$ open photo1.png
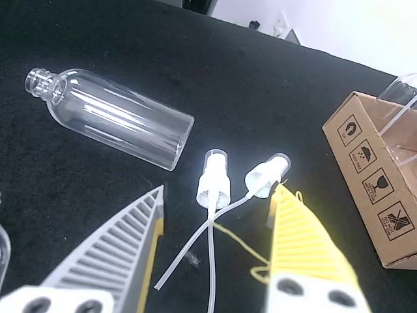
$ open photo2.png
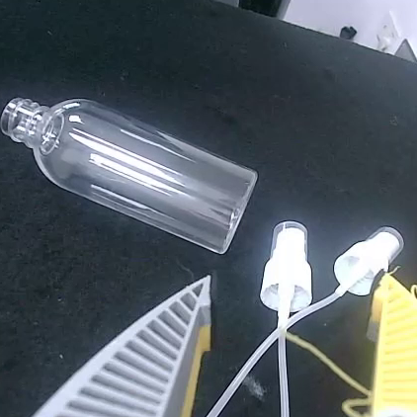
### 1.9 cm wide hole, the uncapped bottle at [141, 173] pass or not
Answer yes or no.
No

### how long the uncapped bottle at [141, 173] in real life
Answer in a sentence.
The estimate for the length of the uncapped bottle at [141, 173] is 12.1 cm.

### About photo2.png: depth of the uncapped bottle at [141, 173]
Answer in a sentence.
Seen from the camera, the uncapped bottle at [141, 173] lies at a depth of 20.5 cm.

